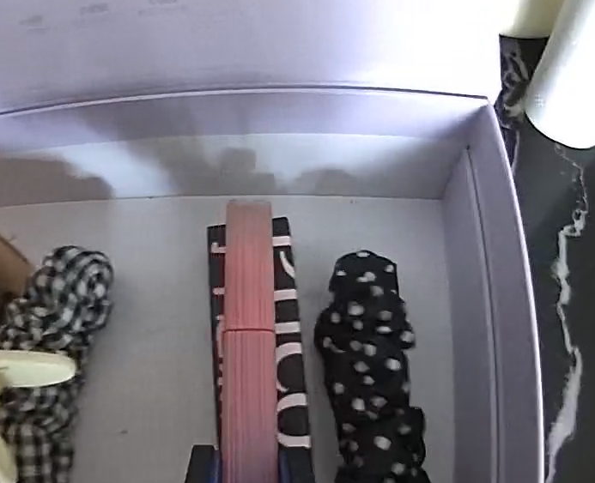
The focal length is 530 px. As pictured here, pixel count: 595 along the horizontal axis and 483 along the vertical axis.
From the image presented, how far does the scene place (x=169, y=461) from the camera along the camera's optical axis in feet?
0.49

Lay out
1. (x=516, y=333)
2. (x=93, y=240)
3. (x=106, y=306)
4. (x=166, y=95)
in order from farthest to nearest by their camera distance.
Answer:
(x=93, y=240), (x=106, y=306), (x=166, y=95), (x=516, y=333)

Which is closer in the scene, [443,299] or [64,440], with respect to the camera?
[64,440]

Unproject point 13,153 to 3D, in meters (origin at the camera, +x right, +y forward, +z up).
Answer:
(-0.094, 0.159, 0.033)

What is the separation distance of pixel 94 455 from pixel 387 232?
0.12 m

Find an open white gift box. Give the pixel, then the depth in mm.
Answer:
[504, 337], 123 mm

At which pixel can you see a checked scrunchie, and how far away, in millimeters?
[66, 300], 146 millimeters

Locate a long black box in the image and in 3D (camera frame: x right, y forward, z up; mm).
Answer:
[290, 286], at (-2, 144, -12)

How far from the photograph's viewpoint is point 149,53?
0.445 ft

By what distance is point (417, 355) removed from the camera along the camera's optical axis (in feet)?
0.53

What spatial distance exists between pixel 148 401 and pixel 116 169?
0.08 metres

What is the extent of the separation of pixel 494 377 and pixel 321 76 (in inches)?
3.51

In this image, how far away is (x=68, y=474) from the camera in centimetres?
14.3

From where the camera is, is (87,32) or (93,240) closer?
(87,32)

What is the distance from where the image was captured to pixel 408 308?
16.8cm

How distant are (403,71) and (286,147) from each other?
4.4 cm

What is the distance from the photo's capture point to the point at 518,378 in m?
0.11

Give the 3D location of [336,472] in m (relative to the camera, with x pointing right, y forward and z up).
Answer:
(0.013, 0.145, -0.067)

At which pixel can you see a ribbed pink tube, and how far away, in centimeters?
(248, 337), 12.9 centimeters

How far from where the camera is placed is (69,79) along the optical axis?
0.451ft

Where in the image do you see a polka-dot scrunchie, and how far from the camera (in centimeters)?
[376, 388], 13.5 centimeters

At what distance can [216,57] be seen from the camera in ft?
0.44
